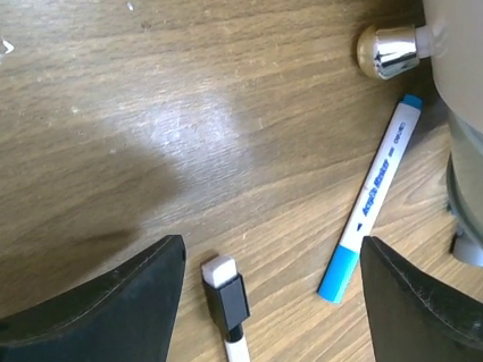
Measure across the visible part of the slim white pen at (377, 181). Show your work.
Physical size ≈ 12.3 cm
Edge pixels: (327, 300), (414, 97)
Apparent size = √((414 − 327)² + (300 − 97)²) = 221 px
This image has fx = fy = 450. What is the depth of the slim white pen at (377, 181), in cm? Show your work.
Depth = focal length × physical size / apparent size = 450 × 12.3 / 221 = 25.0 cm
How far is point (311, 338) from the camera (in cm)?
25.4
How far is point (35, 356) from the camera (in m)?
0.063
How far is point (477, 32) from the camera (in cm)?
14.5
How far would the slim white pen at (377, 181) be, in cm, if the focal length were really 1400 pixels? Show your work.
Depth = focal length × physical size / apparent size = 1400 × 12.3 / 221 = 77.9 cm
